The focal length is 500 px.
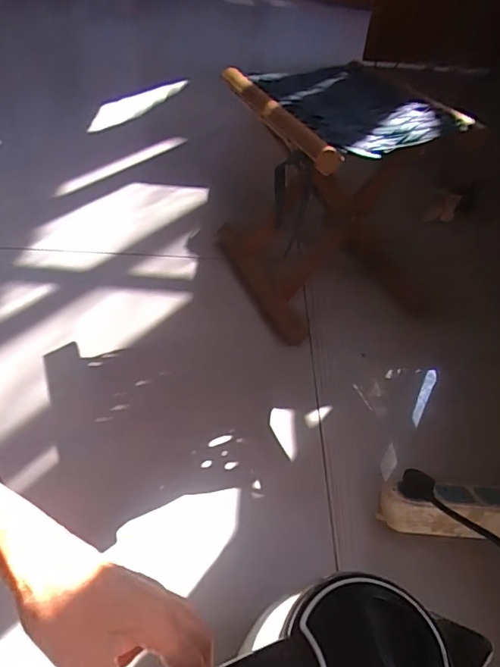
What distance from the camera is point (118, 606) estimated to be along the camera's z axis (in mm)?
293

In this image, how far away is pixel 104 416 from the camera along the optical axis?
634 mm

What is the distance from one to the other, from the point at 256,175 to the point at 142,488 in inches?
33.41

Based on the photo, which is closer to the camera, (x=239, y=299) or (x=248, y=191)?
(x=239, y=299)

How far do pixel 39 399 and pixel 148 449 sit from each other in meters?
0.166

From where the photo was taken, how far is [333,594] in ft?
0.975

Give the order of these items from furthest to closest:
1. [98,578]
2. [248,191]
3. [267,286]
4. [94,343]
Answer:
[248,191]
[267,286]
[94,343]
[98,578]

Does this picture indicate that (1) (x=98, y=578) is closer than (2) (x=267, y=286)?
Yes

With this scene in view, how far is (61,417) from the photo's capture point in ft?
2.054

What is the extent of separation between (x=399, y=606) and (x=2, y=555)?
231 mm

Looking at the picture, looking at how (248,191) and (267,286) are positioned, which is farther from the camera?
(248,191)

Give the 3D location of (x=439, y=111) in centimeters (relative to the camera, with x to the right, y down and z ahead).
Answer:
(24.3, -28.5, 64.2)

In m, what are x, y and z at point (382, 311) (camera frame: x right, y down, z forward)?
(0.213, -0.035, 0.803)

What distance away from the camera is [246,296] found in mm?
809

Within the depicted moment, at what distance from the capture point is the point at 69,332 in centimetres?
73.2

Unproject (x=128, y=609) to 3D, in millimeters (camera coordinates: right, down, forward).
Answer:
(-72, 163, 296)

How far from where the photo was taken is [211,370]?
698 millimetres

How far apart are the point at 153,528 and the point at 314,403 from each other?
256 millimetres

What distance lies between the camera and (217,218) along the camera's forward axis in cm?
95.3

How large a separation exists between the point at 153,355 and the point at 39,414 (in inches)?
6.70

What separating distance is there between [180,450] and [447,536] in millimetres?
305

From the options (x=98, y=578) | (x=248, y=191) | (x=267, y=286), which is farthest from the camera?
(x=248, y=191)

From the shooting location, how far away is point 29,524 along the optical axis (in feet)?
0.992
